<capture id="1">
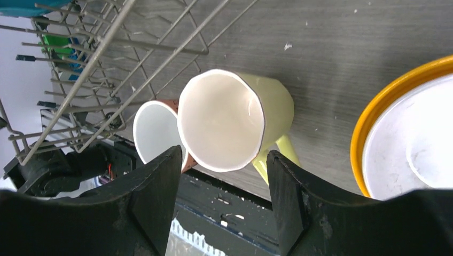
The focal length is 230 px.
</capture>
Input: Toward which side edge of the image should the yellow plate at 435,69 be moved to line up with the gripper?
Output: left
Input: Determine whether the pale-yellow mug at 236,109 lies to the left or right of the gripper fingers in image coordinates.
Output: right
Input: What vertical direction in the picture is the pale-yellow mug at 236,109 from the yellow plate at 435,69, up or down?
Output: down
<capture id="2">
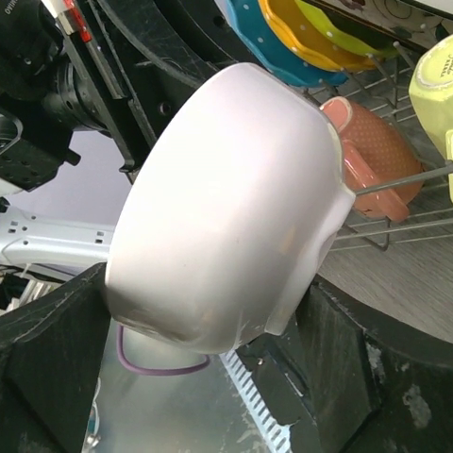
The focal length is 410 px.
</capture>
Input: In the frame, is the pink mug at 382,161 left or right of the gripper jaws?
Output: right
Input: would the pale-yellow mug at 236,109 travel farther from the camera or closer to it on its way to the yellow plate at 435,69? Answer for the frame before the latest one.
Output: closer
